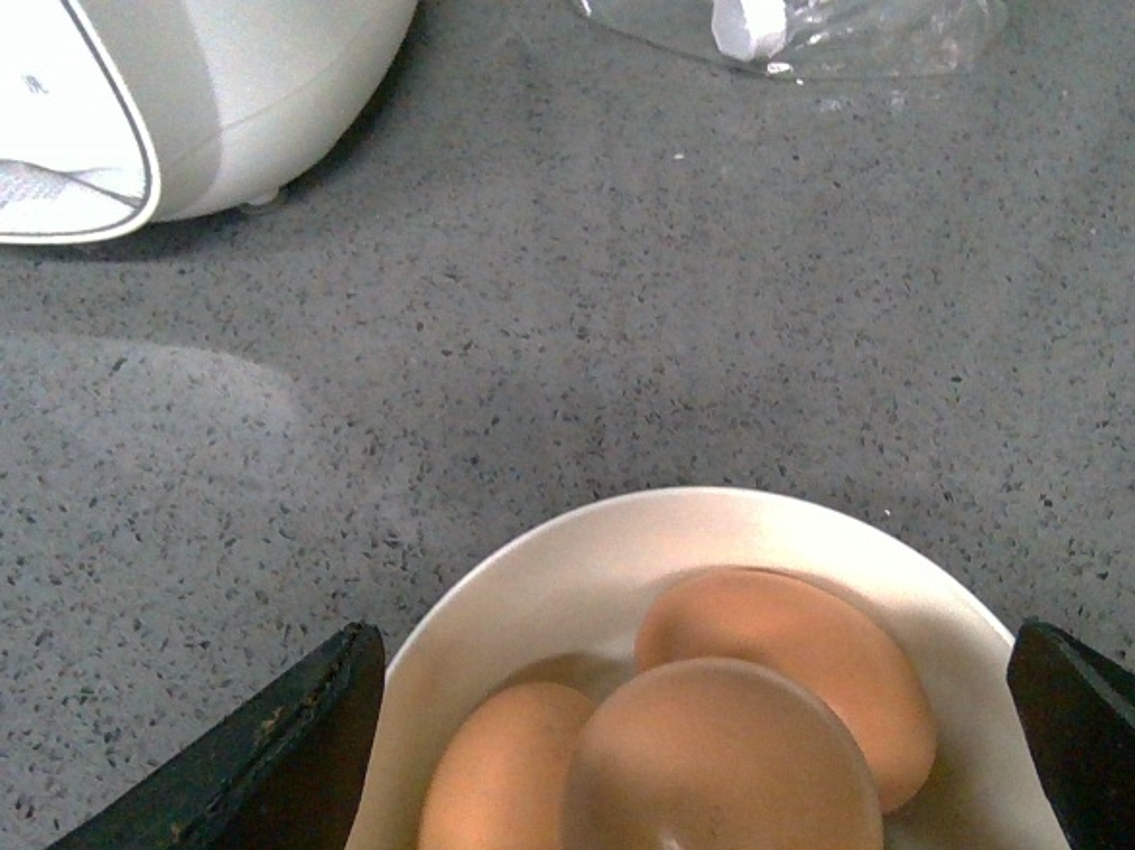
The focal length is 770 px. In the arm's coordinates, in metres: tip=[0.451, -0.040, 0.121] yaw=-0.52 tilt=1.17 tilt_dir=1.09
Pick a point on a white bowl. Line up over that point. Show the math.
White bowl: at (579, 563)
Spot straight below the gripper: (681, 654)
Gap right in the image: about -0.018 m
Gap up in the image: about 0.032 m
Image right, in the arm's axes = (cos(yaw), sin(yaw)) = (cos(-0.52), sin(-0.52)) = (0.868, -0.497)
Image up, in the arm's axes = (-sin(yaw), cos(yaw)) = (0.497, 0.868)
Move = gap right * image right + gap up * image up = -0.018 * (0.868, -0.497) + 0.032 * (0.497, 0.868) = (0.000, 0.037) m
Target = tip + move = (0.451, -0.040) + (0.000, 0.037) = (0.451, -0.003) m
Length of the move = sqrt(0.000^2 + 0.037^2) = 0.037 m
Already lined up (within 0.02 m)? 0.037 >= 0.02, so no
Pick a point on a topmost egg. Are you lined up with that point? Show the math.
Topmost egg: at (720, 800)
Spot straight below the gripper: (681, 654)
Gap right in the image: about 0.004 m
Gap up in the image: about -0.019 m
Image right, in the arm's axes = (cos(yaw), sin(yaw)) = (cos(-0.52), sin(-0.52)) = (0.868, -0.497)
Image up, in the arm's axes = (-sin(yaw), cos(yaw)) = (0.497, 0.868)
Move = gap right * image right + gap up * image up = 0.004 * (0.868, -0.497) + (-0.019) * (0.497, 0.868) = (-0.006, -0.018) m
Target = tip + move = (0.451, -0.040) + (-0.006, -0.018) = (0.445, -0.058) m
Length of the move = sqrt((-0.006)^2 + (-0.018)^2) = 0.019 m
Lined up (within 0.02 m)? 0.019 < 0.02, so yes
